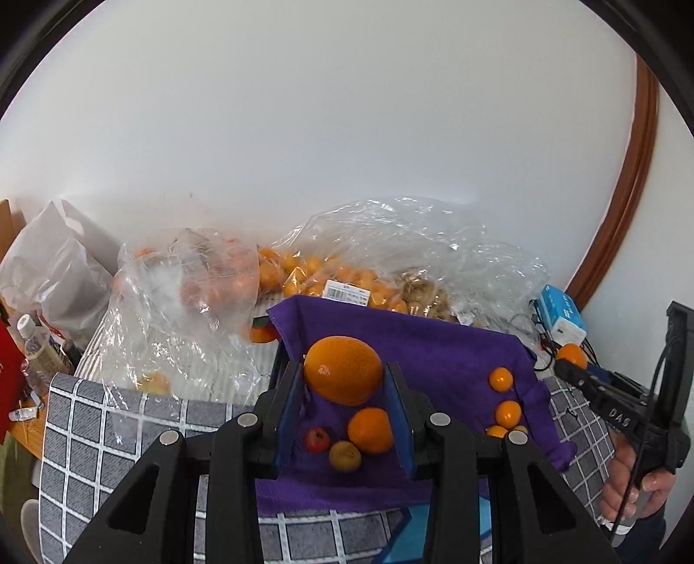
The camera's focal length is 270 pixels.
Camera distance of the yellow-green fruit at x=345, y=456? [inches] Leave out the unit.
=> 7
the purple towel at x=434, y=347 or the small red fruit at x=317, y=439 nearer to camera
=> small red fruit
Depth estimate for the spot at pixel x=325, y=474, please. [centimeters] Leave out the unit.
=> 18
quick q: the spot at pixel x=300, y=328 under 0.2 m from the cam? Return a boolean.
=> false
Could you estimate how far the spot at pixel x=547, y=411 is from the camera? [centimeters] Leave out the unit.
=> 24
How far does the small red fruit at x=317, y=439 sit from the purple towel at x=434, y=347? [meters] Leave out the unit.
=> 0.20
